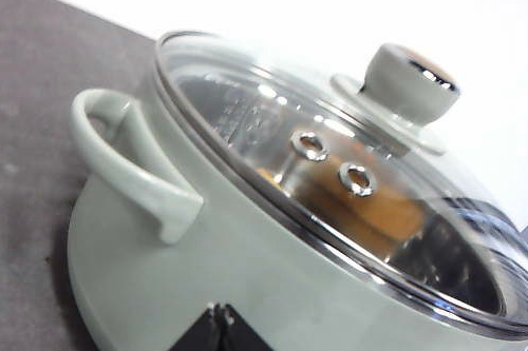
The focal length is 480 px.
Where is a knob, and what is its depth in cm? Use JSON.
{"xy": [403, 81], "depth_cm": 22.9}
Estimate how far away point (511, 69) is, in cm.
100.1
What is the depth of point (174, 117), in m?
0.193
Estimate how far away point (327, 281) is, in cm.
16.7
